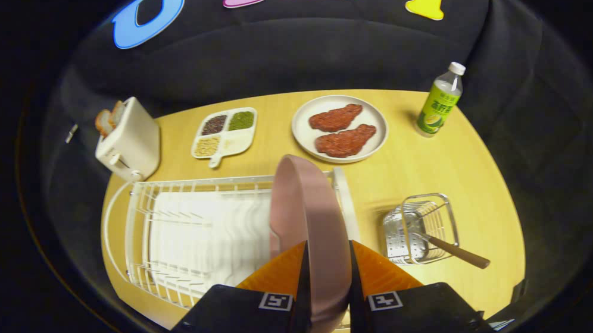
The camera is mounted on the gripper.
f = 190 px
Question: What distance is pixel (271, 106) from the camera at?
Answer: about 48.1 cm

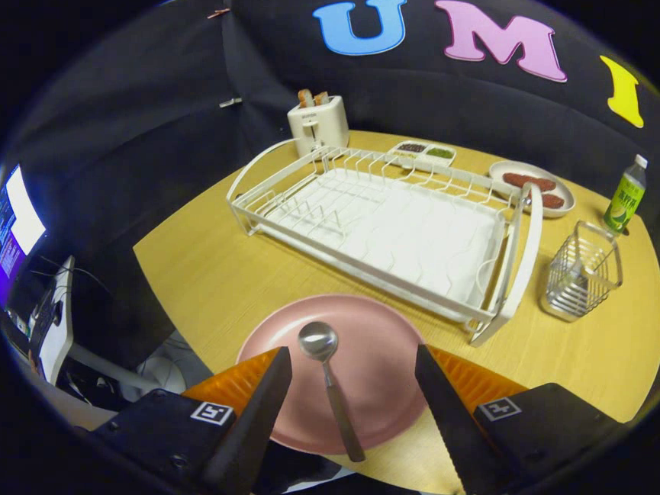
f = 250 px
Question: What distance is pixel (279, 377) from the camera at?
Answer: about 11.5 cm

